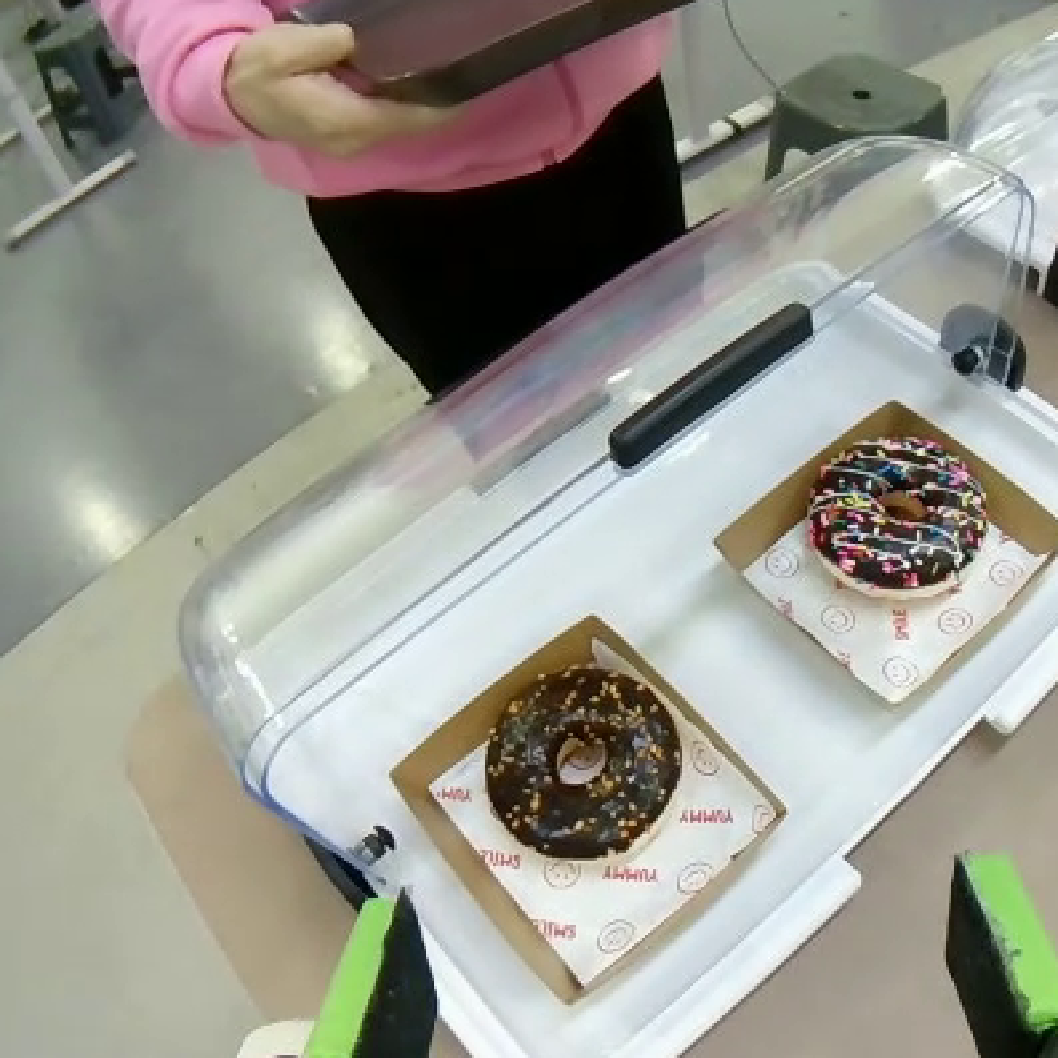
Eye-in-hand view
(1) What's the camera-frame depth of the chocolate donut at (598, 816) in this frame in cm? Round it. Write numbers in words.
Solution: forty-two centimetres
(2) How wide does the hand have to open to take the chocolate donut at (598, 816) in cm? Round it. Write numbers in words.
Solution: nine centimetres
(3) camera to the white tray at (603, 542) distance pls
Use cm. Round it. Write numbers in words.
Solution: fifty-three centimetres
